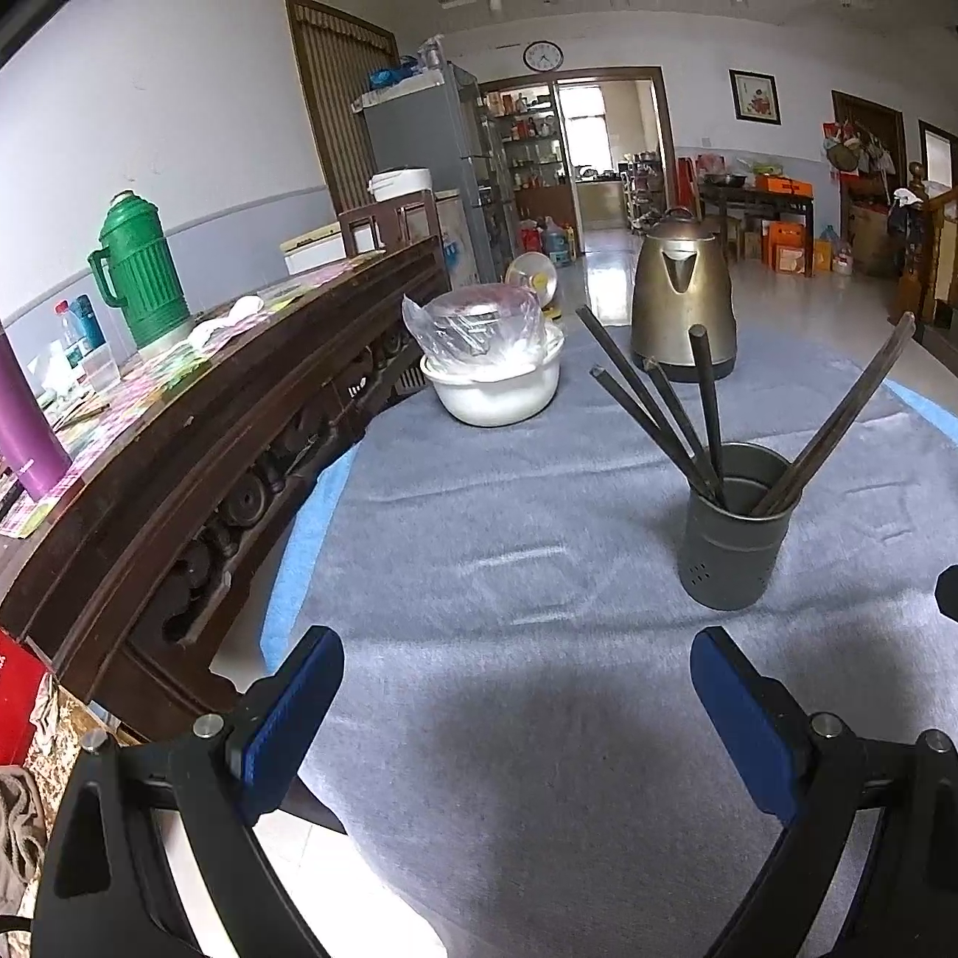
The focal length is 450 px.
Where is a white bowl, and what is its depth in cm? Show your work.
Pixel: (508, 400)
Edge pixels: (437, 394), (557, 379)
Size in pixels = sqrt((557 - 437)^2 + (394 - 379)^2) = 121 px
Actual size: about 14.7 cm
Distance = focal length * actual size / size in pixels = 450 * 14.7 / 121 = 54.7 cm
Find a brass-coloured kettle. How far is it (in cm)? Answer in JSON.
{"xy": [680, 284], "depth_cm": 48.4}
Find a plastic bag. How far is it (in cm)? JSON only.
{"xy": [483, 334], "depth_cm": 46.7}
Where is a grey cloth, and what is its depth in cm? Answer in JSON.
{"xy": [520, 756], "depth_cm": 25.4}
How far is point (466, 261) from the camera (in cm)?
223.5
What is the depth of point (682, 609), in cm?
31.5
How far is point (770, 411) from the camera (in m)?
0.48
